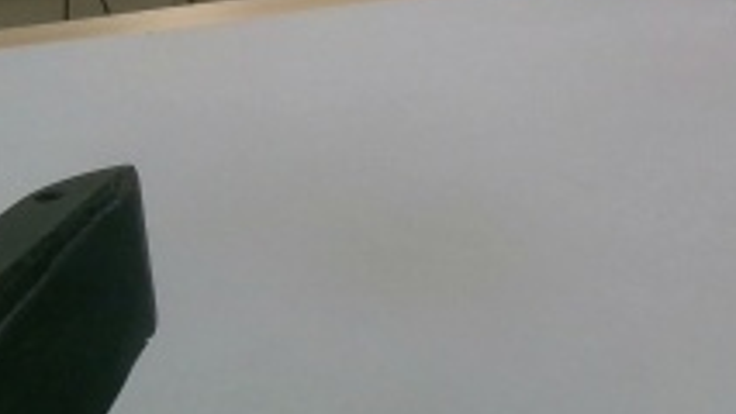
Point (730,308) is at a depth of 23.3 centimeters.
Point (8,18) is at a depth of 139.6 centimeters.
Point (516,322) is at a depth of 23.1 centimeters.
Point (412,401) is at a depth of 20.7 centimeters.
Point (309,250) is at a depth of 26.3 centimeters.
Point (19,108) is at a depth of 35.0 centimeters.
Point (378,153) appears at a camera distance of 31.8 centimeters.
